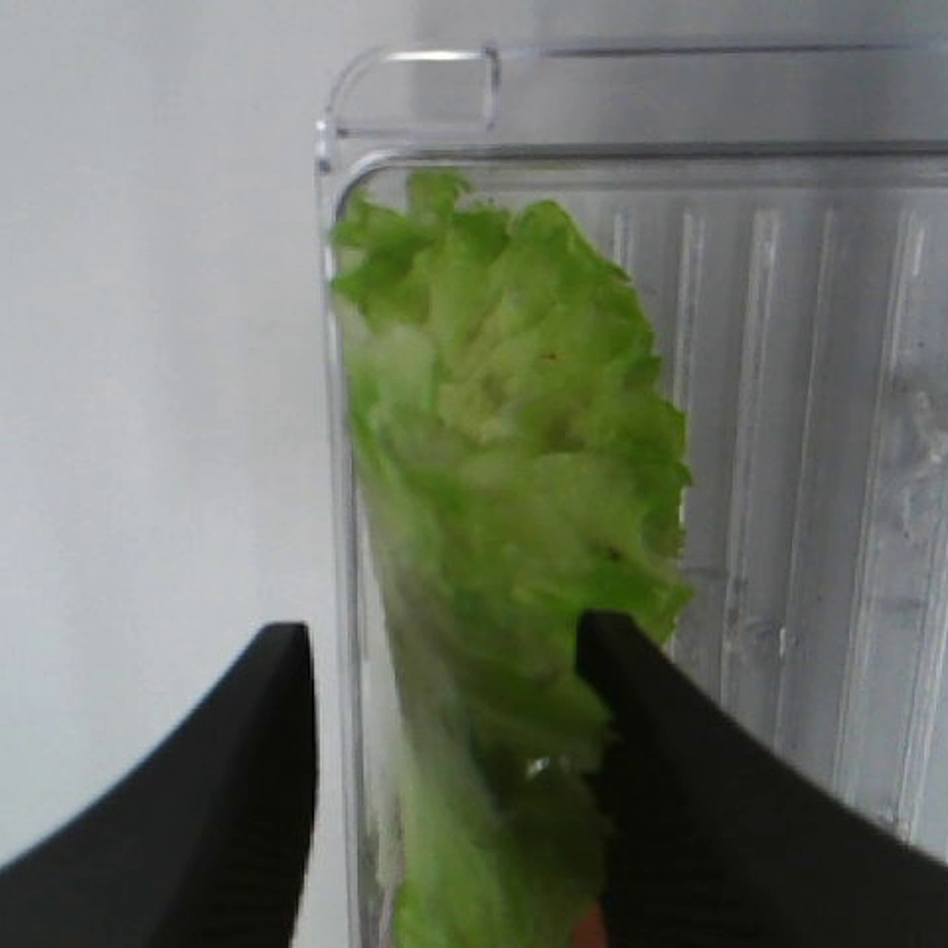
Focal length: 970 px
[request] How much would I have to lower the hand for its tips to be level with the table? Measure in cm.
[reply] The tips are 5.9 centimetres up.
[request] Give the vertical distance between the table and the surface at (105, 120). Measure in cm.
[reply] It's 0.0 centimetres up.
